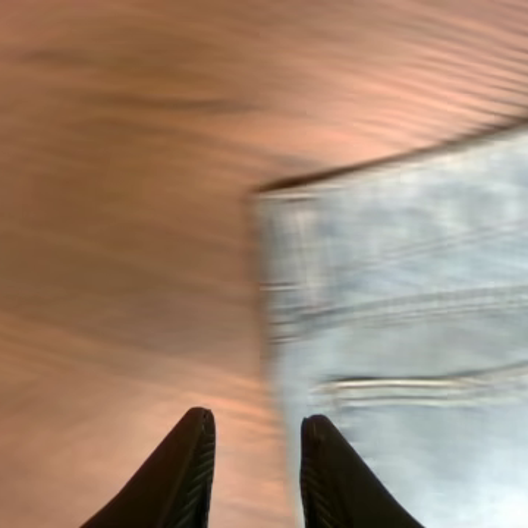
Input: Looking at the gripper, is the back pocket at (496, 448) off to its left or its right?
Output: right
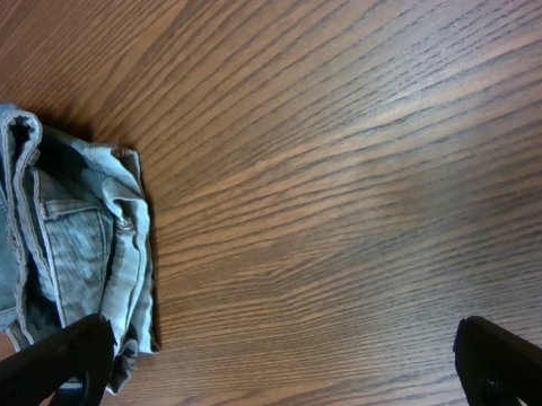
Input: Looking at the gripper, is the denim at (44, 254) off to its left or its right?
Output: left
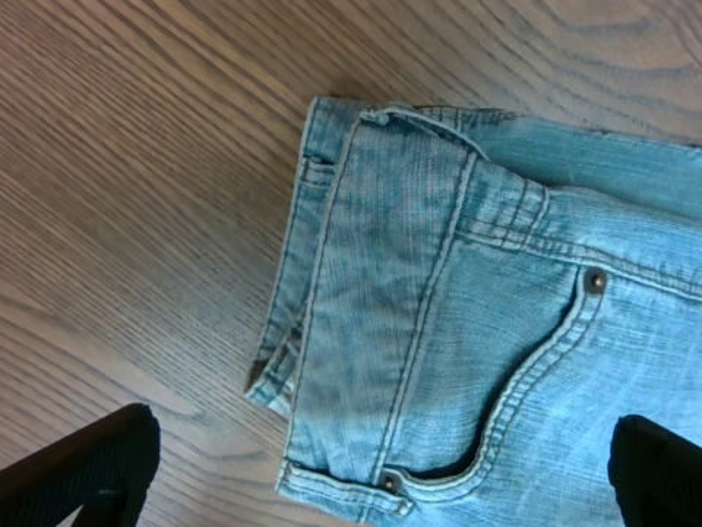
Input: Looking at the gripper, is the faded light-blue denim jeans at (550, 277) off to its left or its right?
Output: right
